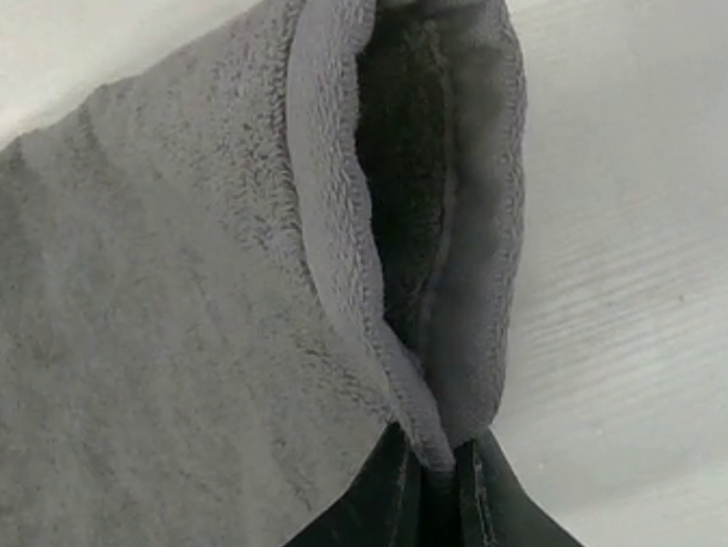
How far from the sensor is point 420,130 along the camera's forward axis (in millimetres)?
161

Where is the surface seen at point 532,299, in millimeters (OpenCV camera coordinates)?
(61, 9, 304)

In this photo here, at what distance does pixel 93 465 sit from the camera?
322mm

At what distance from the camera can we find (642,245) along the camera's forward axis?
0.296 meters

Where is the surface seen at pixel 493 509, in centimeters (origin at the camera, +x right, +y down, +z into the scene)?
(1.6, 2.8, 9.9)

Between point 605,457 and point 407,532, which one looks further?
point 605,457

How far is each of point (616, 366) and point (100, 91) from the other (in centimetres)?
20.5

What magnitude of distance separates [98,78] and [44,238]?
0.060 metres

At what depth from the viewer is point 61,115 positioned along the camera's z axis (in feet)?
1.007

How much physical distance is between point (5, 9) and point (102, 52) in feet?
0.112

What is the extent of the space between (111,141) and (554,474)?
199 millimetres

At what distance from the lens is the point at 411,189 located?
0.537 ft

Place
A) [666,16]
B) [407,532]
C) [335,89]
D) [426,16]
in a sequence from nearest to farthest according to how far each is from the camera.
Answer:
[407,532] → [335,89] → [426,16] → [666,16]

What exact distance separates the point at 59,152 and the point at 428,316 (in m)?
0.198

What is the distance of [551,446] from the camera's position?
1.029 ft

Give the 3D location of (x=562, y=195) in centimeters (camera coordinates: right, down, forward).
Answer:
(7.0, -2.7, 29.5)

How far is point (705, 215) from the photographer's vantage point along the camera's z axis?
0.292 meters

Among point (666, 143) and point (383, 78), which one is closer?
point (383, 78)

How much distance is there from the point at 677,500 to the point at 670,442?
25 millimetres

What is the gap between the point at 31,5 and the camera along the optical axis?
300mm

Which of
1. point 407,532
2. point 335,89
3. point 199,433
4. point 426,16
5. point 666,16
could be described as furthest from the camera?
point 199,433

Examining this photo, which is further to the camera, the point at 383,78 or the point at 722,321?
the point at 722,321

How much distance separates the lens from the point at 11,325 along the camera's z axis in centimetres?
32.2
